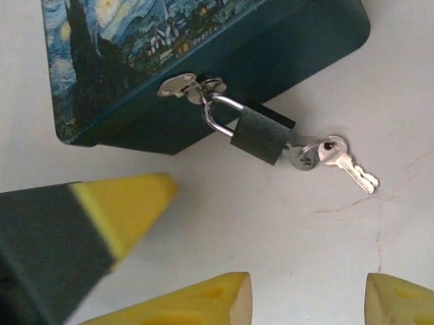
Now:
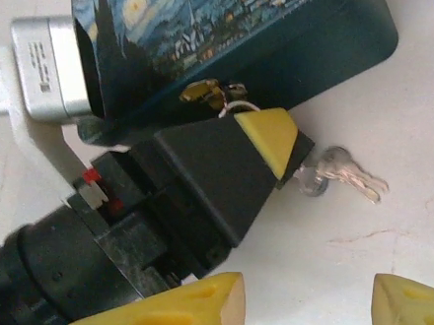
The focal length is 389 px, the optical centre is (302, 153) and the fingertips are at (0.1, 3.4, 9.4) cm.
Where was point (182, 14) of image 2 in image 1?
[156, 9]
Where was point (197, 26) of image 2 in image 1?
[171, 20]
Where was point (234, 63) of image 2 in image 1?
[209, 56]
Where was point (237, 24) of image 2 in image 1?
[211, 17]
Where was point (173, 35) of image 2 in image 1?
[147, 31]
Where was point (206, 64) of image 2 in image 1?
[182, 59]
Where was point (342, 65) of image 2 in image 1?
[319, 54]
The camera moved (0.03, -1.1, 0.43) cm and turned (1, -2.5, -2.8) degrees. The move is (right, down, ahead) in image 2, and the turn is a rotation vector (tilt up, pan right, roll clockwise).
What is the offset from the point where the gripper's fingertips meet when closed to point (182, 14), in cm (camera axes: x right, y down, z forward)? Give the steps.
Match in image 1: (156, 9)
Lens distortion: small
With the camera's turn undone = (156, 9) rotated by (-1, 2.5, 2.8) degrees = (183, 12)
Disparity in y = 12 − 14 = -2 px, too small to triangulate
Depth ≈ 18.2 cm
Right of the camera = (x − centre x) × depth / focal length = (182 − 302) × 18.2 / 389 = -5.6 cm
Down from the camera = (y − centre y) × depth / focal length = (14 − 153) × 18.2 / 389 = -6.5 cm
Offset = (right, down, depth) − fingertips = (-5.6, -6.5, 18.2) − (0.1, 3.4, 9.4) = (-5.7, -9.9, 8.8) cm
Between the fingers? no
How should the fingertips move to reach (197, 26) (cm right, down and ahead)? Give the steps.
Match in image 1: (171, 20)
Lens distortion: small
With the camera's turn undone = (171, 20) rotated by (-1, 2.5, 2.8) degrees = (197, 24)
Disparity in y = 24 − 26 = -2 px, too small to triangulate
Depth ≈ 17.5 cm
Right of the camera = (x − centre x) × depth / focal length = (197 − 302) × 17.5 / 389 = -4.7 cm
Down from the camera = (y − centre y) × depth / focal length = (26 − 153) × 17.5 / 389 = -5.7 cm
Offset = (right, down, depth) − fingertips = (-4.7, -5.7, 17.5) − (0.1, 3.4, 9.4) = (-4.8, -9.1, 8.1) cm
Between the fingers? no
